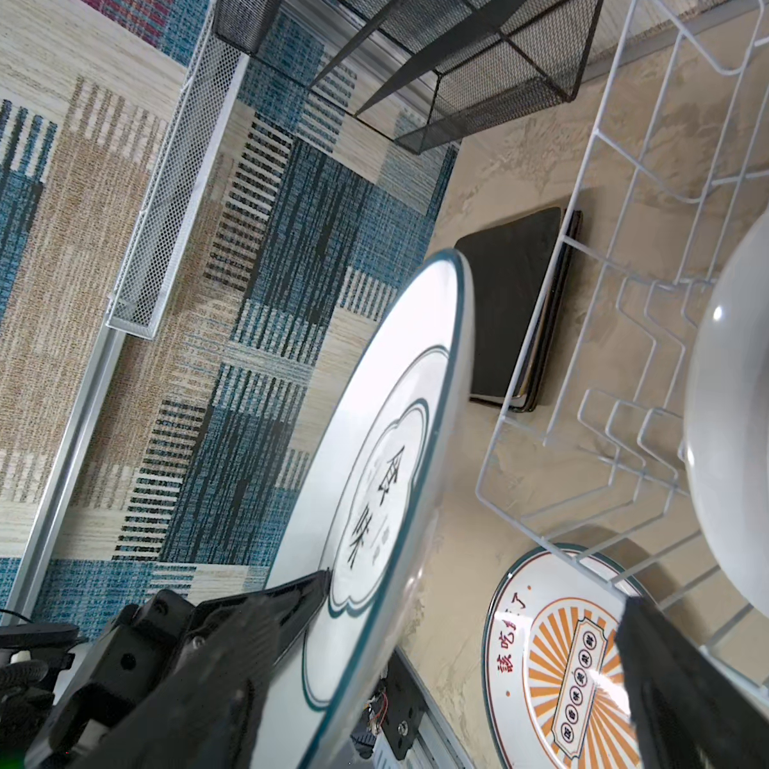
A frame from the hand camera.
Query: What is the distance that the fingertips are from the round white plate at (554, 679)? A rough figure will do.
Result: Looks like 0.34 m.
